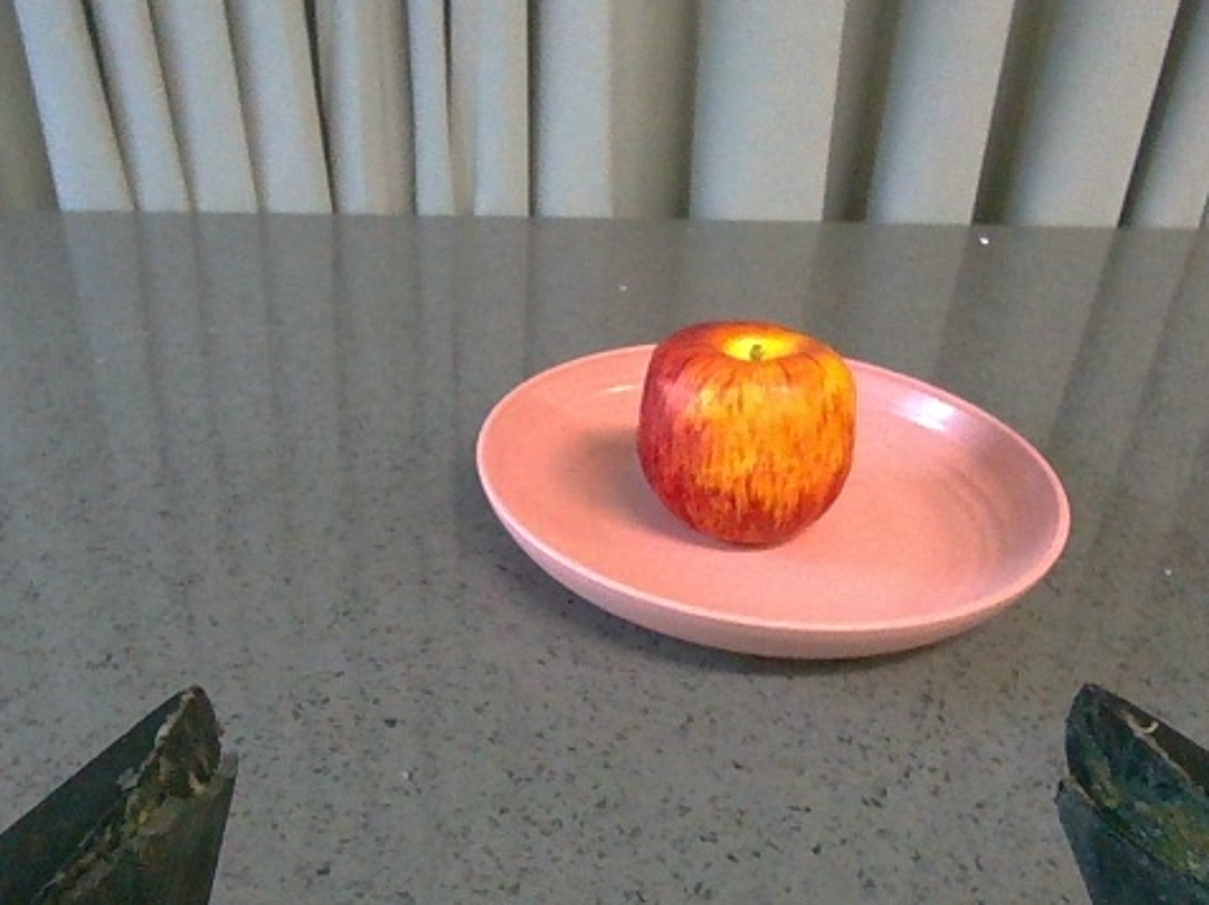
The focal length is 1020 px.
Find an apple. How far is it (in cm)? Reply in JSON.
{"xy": [748, 432], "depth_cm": 30.0}
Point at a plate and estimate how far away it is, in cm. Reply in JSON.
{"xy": [939, 564], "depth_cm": 32.9}
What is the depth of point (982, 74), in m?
0.671
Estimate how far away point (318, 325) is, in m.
0.526
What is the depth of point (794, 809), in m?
0.244
